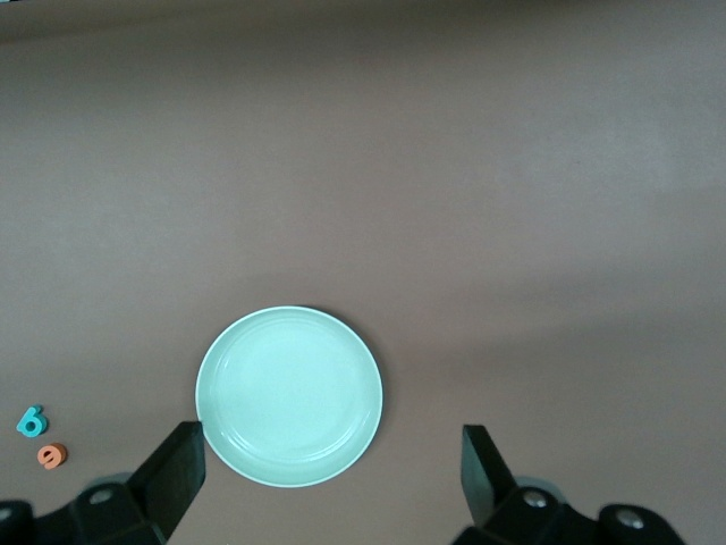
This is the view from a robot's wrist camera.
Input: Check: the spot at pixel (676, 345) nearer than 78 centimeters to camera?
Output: yep
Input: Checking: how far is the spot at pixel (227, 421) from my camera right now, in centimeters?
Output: Around 48.5 centimeters.
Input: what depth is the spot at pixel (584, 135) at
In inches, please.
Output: Its depth is about 18.8 inches.
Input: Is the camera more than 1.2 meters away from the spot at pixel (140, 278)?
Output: nope
